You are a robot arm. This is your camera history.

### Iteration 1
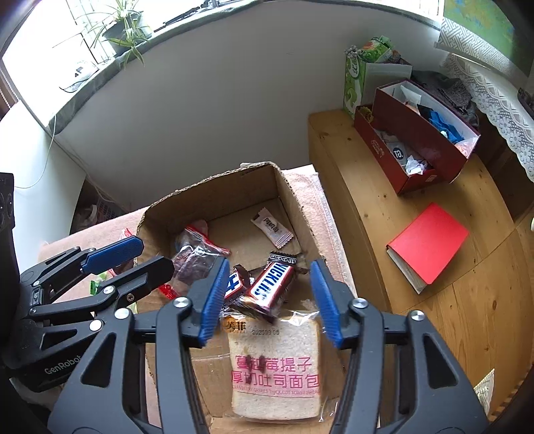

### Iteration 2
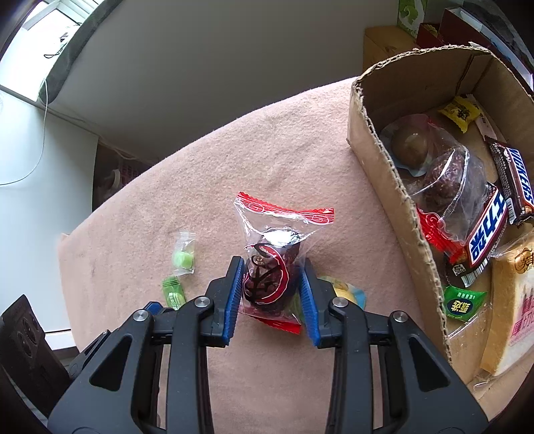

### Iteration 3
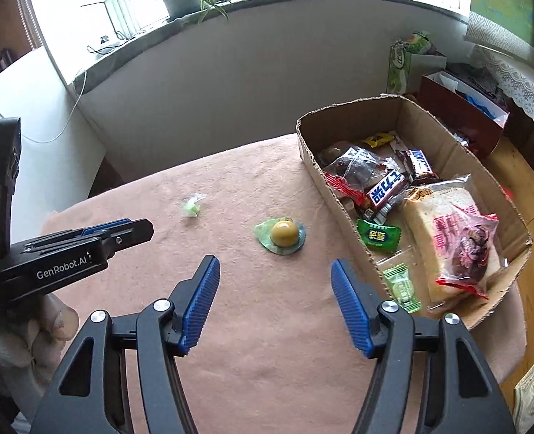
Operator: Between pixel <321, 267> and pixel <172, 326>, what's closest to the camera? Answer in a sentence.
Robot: Comparing pixel <321, 267> and pixel <172, 326>, the smaller distance from the camera belongs to pixel <172, 326>.
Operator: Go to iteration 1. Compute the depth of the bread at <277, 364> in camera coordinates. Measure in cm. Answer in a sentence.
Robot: The distance from the camera to the bread at <277, 364> is 13.0 cm.
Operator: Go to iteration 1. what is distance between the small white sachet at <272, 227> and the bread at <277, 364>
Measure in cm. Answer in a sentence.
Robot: Taking depth into account, the small white sachet at <272, 227> and the bread at <277, 364> are 14.2 cm apart.
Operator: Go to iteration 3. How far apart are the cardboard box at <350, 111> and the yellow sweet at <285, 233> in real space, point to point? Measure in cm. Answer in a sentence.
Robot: The Euclidean distance from the cardboard box at <350, 111> to the yellow sweet at <285, 233> measures 17.2 cm.
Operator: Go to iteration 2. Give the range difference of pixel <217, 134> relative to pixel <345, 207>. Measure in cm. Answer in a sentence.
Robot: Pixel <217, 134> sits deeper in the scene than pixel <345, 207>, by 4.0 cm.
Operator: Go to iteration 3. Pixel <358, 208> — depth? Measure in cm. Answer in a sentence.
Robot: The range from the camera to pixel <358, 208> is 22.1 cm.
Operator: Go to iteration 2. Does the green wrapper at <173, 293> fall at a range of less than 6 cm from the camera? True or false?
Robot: false
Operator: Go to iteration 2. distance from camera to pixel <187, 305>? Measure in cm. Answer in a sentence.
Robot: Seen from the camera, pixel <187, 305> lies at a depth of 7.3 cm.
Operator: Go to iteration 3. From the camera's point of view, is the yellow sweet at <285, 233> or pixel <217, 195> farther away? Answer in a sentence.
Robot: From the camera's viewpoint, the farther of pixel <217, 195> and the yellow sweet at <285, 233> is pixel <217, 195>.
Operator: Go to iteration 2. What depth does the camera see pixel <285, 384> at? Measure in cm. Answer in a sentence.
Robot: The distance from the camera to pixel <285, 384> is 12.1 cm.
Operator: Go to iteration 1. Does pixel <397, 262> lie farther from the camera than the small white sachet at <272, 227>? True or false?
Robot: true
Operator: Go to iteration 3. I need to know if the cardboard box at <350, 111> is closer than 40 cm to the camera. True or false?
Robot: true
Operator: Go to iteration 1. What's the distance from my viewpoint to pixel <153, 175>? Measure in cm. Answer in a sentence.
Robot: The z-distance from the camera to pixel <153, 175> is 78.3 cm.
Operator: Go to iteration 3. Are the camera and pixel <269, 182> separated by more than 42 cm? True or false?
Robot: false
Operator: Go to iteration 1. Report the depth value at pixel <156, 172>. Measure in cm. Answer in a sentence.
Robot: The distance between the camera and pixel <156, 172> comes out to 78.0 cm.
